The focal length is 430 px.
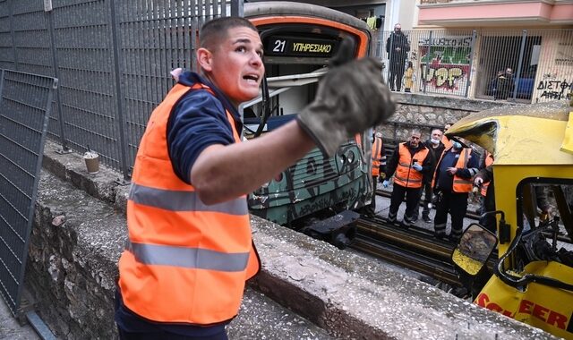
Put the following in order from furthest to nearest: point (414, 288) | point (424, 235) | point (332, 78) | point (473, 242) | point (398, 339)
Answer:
point (424, 235), point (473, 242), point (414, 288), point (398, 339), point (332, 78)

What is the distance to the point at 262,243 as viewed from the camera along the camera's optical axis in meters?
2.73

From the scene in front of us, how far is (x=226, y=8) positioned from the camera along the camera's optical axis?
2717 millimetres

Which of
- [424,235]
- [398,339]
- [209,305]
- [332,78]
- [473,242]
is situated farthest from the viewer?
[424,235]

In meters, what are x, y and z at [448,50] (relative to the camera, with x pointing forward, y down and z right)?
(14.00, -3.86, 5.22)

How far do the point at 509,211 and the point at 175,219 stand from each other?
2212 mm

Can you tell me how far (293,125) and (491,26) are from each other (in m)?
17.3

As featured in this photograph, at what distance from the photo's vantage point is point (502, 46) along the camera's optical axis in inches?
539

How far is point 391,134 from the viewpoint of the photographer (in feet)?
42.7

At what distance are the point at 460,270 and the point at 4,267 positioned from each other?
3579 millimetres

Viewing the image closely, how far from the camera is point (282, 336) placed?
211 cm

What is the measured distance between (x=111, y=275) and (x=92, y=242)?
378mm

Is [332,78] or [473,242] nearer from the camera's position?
[332,78]

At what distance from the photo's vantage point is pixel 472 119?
3049 mm

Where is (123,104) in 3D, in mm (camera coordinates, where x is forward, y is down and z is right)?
(3617, -549, -1363)

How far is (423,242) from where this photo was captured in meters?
6.31

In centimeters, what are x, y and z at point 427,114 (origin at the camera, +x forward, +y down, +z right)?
(1260, -160, 410)

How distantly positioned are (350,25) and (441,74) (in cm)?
896

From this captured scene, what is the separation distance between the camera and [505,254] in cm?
266

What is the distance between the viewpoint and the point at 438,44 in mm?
14117

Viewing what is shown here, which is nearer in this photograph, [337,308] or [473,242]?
[337,308]

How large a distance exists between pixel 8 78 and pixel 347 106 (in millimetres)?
4137

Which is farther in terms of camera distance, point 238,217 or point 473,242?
point 473,242
